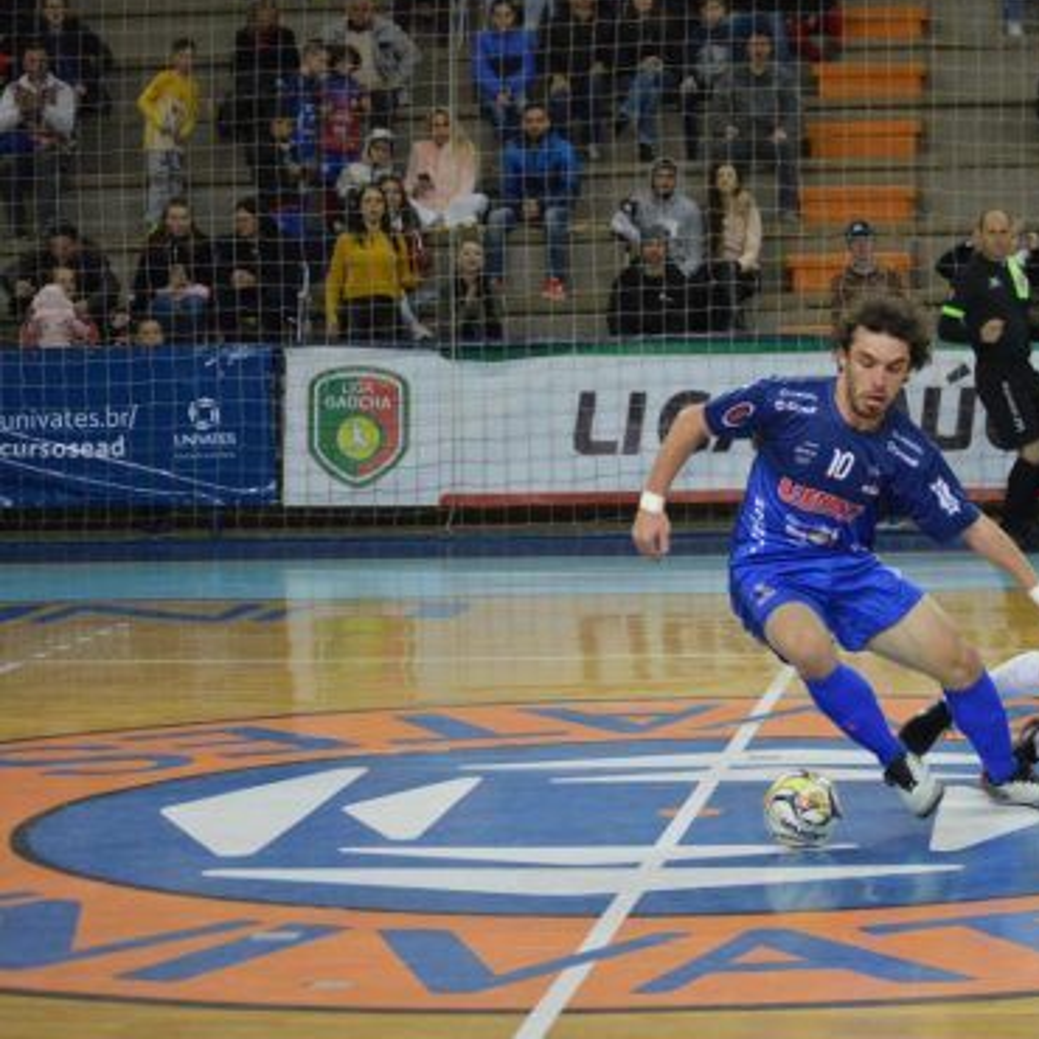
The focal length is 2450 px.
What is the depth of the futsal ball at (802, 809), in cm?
741.8
